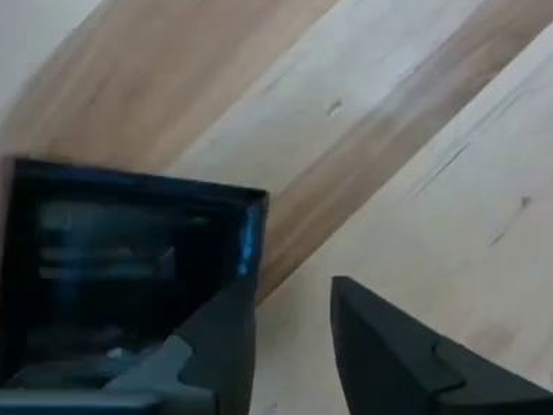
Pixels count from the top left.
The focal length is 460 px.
how far is it the surface at 12,64 to the small glossy black square plate seen at 120,280
Answer in a sentence.
Answer:
My estimate is 2.6 inches.
What's the range from the camera to the small glossy black square plate seen at 120,280? Tell me briefly.
Answer:
Depth: 4.8 inches.
Tell me the distance from the camera to the surface at 329,364. Tell me briefly.
Answer:
Roughly 5.1 inches from the viewpoint.
From this vantage point, how far off is the surface at 505,346? Tell me briefly.
Answer:
Estimated at 5.1 inches.
Out of the surface at 469,139 and the surface at 344,323, which one is the farther away? Tell me briefly.
Answer:
Looks like the surface at 469,139.
Can you tell how far the surface at 12,64 is from the camera? Tell me briefly.
Answer:
4.8 inches, roughly.
